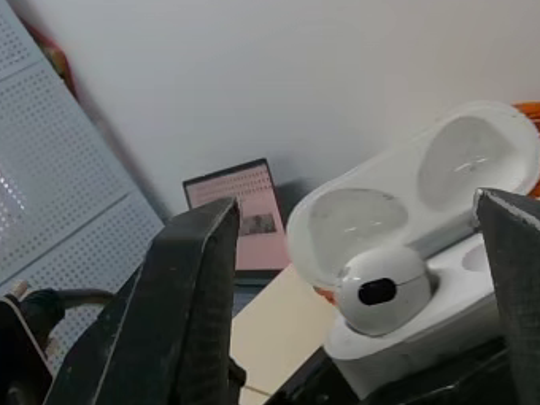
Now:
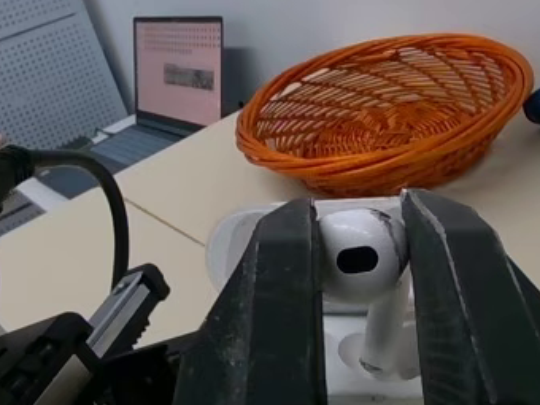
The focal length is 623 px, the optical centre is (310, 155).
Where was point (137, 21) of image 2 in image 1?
[187, 184]
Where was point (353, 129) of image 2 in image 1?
hidden
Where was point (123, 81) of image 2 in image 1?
hidden
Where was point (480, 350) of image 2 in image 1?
on the gripper
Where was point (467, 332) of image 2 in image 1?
on the gripper
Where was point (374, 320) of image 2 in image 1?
on the gripper
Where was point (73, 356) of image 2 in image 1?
moved
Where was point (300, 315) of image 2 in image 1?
on the gripper
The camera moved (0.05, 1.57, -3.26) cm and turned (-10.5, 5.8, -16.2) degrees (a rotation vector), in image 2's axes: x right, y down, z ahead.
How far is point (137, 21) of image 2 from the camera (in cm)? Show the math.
Same point in image 1: (187, 184)
Lens distortion: small
Without the rotation = (187, 184) rotated by (10.5, -5.8, 16.2) degrees = (131, 24)
Parallax in x = 131 - 137 = -6 px, too small to triangulate
Depth: about 120.7 cm
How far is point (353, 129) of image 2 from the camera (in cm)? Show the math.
Same point in image 1: hidden, so can't triangulate
Depth: about 64.8 cm
